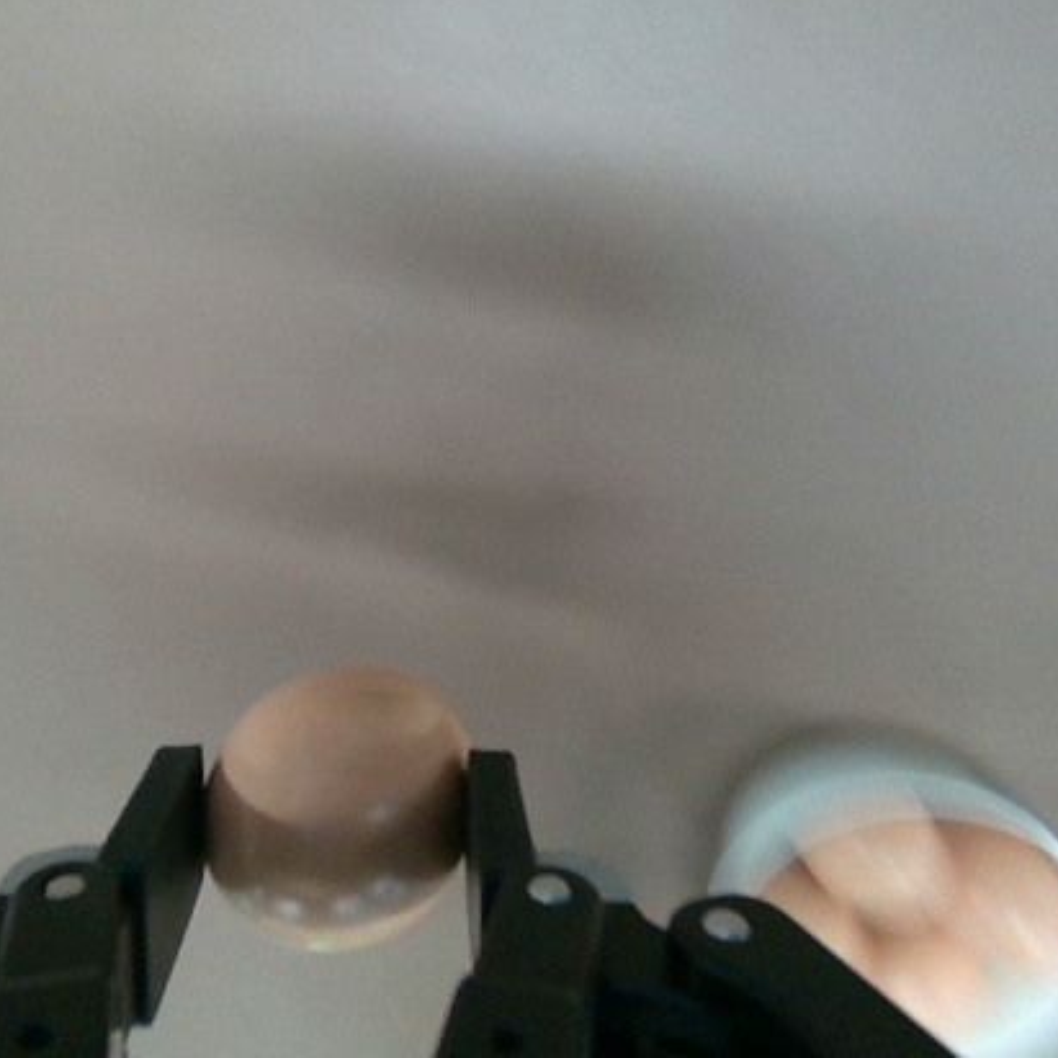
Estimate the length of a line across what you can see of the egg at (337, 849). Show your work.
True size ≈ 4.1 cm
Edge pixels: (337, 670), (337, 948)
Size in the image = 948 − 670 = 278 px
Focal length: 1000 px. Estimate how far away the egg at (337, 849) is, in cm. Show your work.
Distance = focal length × true size ÷ size in the image = 1000 × 4.1 ÷ 278 = 14.7 cm
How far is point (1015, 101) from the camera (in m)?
0.29
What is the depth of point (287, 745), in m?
0.15
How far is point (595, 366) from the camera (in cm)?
33.6
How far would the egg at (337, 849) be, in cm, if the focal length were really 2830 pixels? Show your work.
Distance = focal length × true size ÷ size in the image = 2830 × 4.1 ÷ 278 = 41.7 cm
